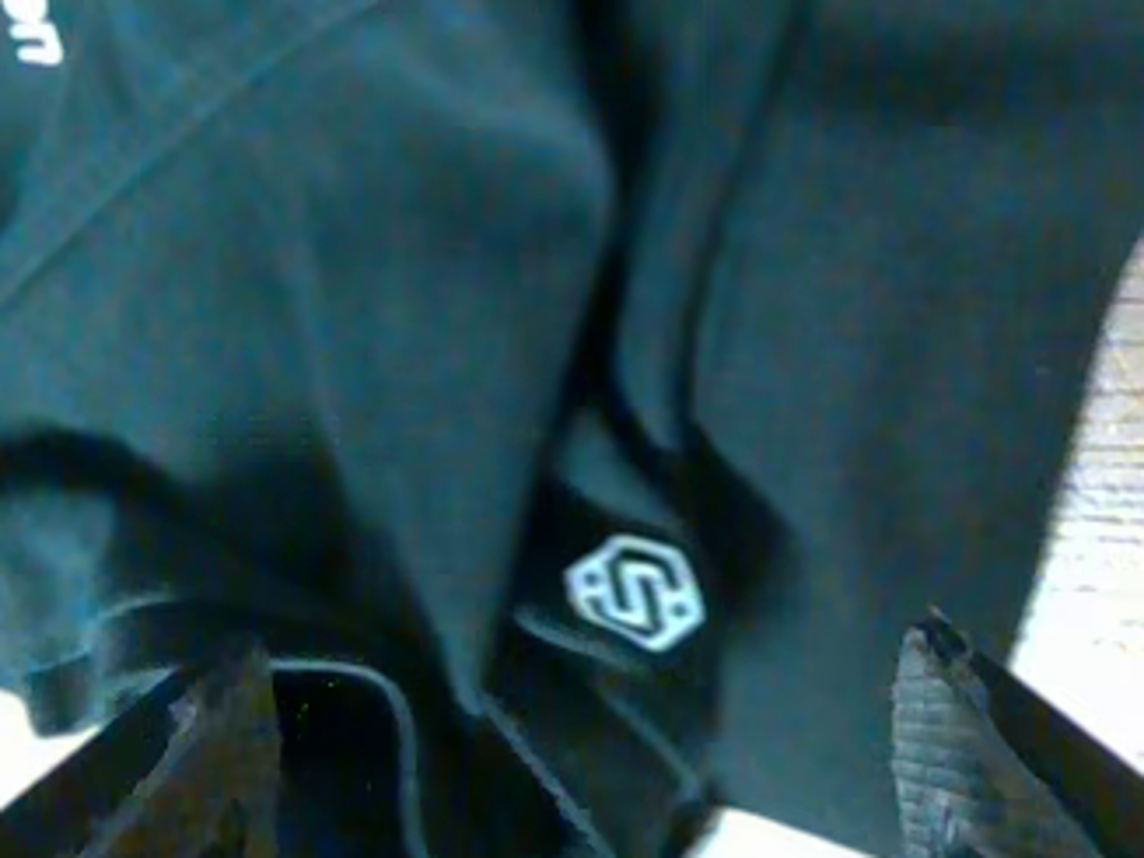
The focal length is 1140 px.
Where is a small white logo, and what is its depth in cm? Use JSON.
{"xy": [631, 586], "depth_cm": 19.5}
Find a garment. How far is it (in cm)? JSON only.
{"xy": [467, 323], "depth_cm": 18.7}
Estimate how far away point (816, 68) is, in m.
0.164
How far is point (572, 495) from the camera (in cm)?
19.5
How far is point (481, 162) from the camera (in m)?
0.180
